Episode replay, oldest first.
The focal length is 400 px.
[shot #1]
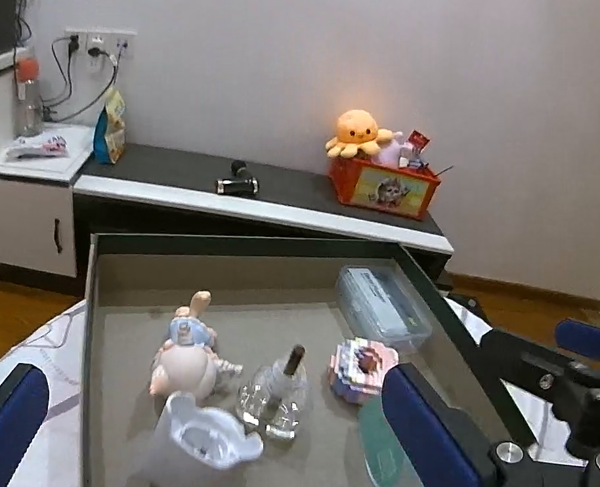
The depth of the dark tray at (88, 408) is 175 mm.
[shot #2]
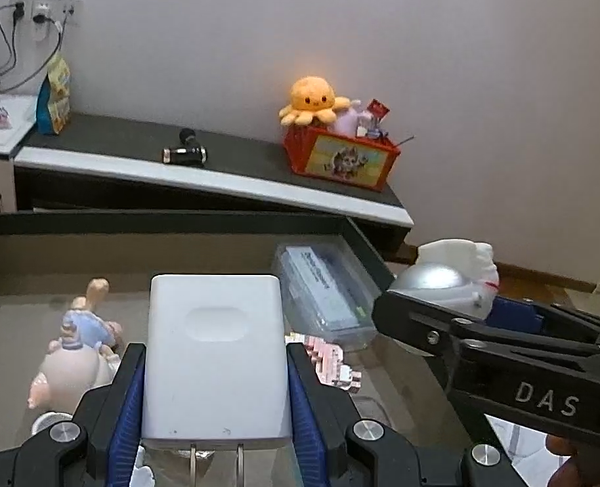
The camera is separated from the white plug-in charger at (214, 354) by 103 mm.
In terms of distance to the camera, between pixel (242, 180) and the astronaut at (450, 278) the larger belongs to pixel (242, 180).
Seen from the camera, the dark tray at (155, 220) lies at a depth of 261 mm.
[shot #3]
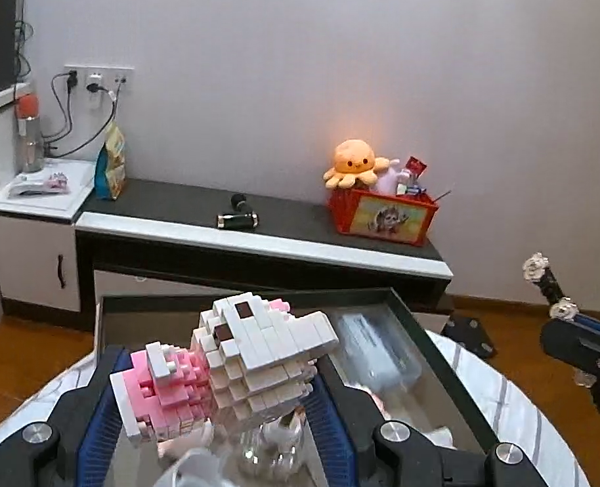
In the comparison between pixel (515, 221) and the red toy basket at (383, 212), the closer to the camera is the red toy basket at (383, 212).
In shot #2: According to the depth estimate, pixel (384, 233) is 1254 mm from the camera.
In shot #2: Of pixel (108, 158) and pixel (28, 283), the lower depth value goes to pixel (28, 283).
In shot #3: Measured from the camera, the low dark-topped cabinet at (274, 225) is 1256 mm away.
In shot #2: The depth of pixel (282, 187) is 1140 mm.
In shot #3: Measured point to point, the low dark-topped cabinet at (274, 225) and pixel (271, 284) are 185 mm apart.
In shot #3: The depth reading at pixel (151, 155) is 1305 mm.
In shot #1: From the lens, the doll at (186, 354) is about 229 mm away.
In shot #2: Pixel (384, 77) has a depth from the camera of 1330 mm.
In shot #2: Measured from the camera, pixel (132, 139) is 1091 mm away.
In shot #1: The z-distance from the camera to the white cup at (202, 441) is 188 mm.
